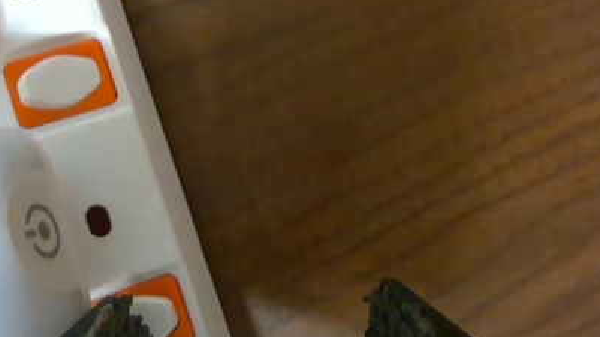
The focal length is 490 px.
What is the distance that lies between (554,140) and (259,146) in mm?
68

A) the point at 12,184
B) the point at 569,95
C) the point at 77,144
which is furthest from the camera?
the point at 569,95

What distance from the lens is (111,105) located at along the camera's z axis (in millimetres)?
101

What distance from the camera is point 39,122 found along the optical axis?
97 millimetres

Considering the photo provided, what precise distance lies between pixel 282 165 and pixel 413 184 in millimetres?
32

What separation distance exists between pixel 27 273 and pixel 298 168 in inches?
2.65

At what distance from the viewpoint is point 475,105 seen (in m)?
0.120

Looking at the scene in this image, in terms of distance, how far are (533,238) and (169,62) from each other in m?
0.097

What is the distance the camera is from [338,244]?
12.1 centimetres

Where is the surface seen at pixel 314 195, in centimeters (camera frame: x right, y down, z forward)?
(0.3, 0.7, 12.1)

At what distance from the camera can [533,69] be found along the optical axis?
0.393ft

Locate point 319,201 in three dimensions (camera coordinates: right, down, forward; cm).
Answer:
(0.4, 0.8, 12.1)

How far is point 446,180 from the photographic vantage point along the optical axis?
120mm

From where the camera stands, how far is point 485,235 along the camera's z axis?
0.120 m

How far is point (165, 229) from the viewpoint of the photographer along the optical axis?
0.335 feet

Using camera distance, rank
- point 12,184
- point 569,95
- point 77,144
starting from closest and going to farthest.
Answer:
point 12,184
point 77,144
point 569,95

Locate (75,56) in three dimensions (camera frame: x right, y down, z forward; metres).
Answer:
(-0.049, -0.025, 0.100)

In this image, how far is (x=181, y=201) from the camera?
0.116 m

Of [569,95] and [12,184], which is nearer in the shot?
[12,184]

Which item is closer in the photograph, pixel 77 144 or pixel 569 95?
pixel 77 144

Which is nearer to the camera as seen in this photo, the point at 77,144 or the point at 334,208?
the point at 77,144

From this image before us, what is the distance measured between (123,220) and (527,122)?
3.70 inches

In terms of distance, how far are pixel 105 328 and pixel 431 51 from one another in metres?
0.094
